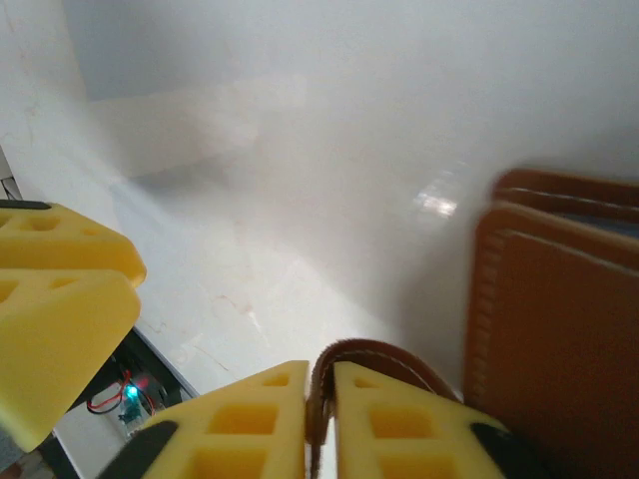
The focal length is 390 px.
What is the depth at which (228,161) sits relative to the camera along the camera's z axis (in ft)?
0.403

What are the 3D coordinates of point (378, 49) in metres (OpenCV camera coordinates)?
(0.012, -0.036, 0.074)

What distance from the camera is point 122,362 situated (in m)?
0.326

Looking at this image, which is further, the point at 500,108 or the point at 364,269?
the point at 364,269

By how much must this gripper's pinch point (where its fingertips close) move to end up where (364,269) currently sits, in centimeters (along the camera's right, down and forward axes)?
(1.1, -2.6, 0.5)

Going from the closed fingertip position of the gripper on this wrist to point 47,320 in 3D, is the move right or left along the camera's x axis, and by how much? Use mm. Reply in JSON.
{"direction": "left", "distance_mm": 61}

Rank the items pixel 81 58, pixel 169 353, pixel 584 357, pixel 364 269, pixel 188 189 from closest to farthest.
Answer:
1. pixel 584 357
2. pixel 364 269
3. pixel 188 189
4. pixel 81 58
5. pixel 169 353

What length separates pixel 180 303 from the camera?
0.203 metres

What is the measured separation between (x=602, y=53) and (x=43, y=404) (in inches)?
4.79

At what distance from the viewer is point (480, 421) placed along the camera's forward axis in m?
0.064

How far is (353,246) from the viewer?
0.099 metres

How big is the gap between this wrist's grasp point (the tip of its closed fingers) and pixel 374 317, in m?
0.021

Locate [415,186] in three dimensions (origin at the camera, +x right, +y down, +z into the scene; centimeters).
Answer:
(2.0, -1.1, 8.0)

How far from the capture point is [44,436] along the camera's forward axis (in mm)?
87

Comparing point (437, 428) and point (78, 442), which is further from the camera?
point (78, 442)

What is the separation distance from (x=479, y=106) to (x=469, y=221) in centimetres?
2.1

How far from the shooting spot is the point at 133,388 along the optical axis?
13.32 inches

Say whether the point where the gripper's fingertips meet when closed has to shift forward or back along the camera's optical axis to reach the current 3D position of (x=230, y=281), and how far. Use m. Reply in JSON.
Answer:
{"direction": "forward", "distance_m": 0.060}

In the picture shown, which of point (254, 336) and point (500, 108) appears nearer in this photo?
point (500, 108)

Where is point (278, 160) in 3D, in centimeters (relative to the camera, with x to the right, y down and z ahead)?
(-1.1, -2.1, 10.6)

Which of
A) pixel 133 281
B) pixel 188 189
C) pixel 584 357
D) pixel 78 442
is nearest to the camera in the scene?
pixel 584 357

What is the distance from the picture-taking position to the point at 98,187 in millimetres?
226

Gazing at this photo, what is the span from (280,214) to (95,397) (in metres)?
0.316

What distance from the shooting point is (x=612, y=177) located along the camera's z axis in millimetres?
56

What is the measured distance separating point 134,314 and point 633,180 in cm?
11.0

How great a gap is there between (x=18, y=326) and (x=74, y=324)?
12mm

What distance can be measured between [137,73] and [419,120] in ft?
0.380
